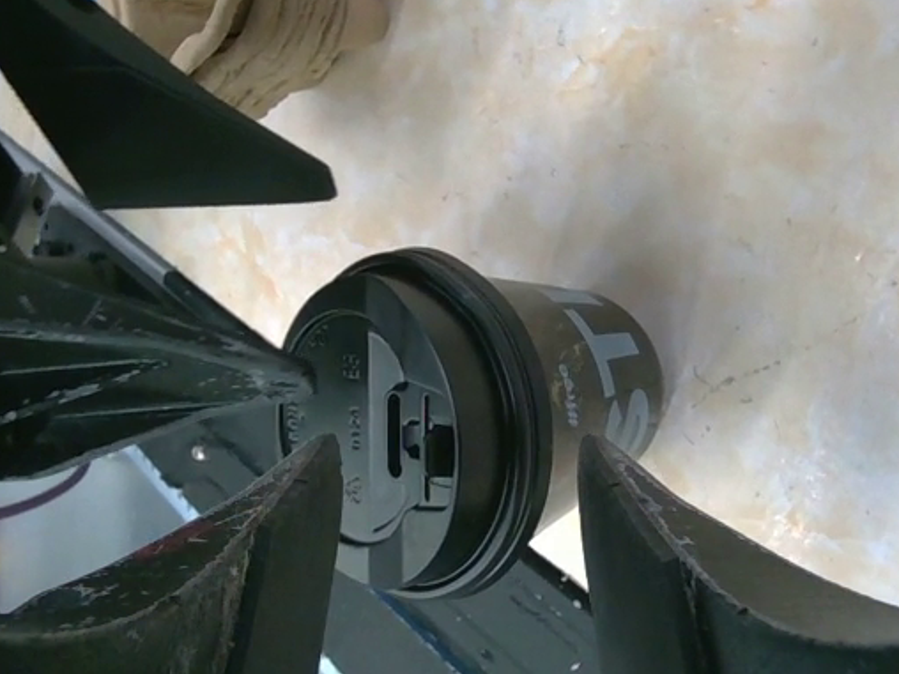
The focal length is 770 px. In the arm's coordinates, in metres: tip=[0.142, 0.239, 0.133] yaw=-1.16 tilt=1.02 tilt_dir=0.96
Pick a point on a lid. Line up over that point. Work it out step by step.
Lid: at (404, 395)
Spot straight below the gripper: (561, 426)
Gap right in the image ≈ -0.030 m
Gap up in the image ≈ 0.006 m
Image right, in the arm's axes = (cos(yaw), sin(yaw)) = (cos(-1.16), sin(-1.16)) = (0.399, -0.917)
Image up, in the arm's axes = (-sin(yaw), cos(yaw)) = (0.917, 0.399)
Move = gap right * image right + gap up * image up = -0.030 * (0.399, -0.917) + 0.006 * (0.917, 0.399) = (-0.006, 0.030) m
New position = tip + move = (0.142, 0.239) + (-0.006, 0.030) = (0.136, 0.269) m
Distance to move = sqrt((-0.006)^2 + 0.030^2) = 0.031 m
Already lined up (within 0.02 m)? 0.031 >= 0.02, so no
